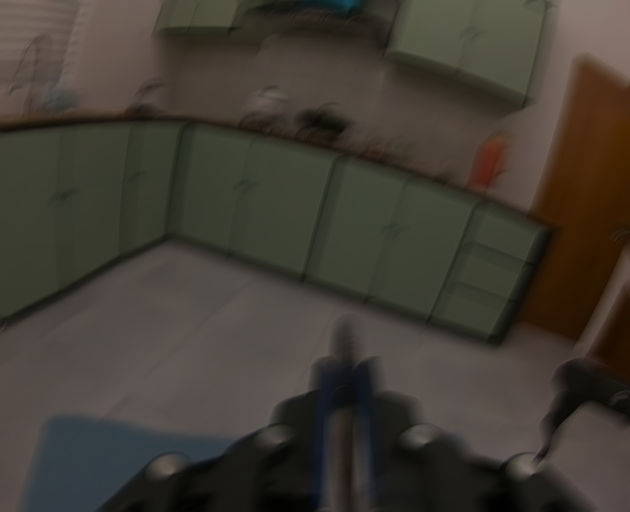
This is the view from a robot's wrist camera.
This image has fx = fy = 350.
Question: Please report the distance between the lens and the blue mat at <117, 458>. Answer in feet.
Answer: 1 ft.

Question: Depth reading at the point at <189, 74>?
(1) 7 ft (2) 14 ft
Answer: 1

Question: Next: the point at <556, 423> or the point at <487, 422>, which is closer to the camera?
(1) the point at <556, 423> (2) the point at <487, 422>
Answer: 1

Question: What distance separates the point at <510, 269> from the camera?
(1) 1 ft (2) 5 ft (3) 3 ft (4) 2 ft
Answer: 2

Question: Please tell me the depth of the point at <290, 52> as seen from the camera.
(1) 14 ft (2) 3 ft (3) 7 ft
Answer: 3

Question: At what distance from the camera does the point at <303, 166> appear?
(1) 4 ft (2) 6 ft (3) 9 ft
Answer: 2

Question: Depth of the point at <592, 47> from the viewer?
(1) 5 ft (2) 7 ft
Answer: 1

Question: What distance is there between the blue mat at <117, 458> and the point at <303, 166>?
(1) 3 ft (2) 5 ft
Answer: 2

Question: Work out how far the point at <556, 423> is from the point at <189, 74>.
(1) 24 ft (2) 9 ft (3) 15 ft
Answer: 2

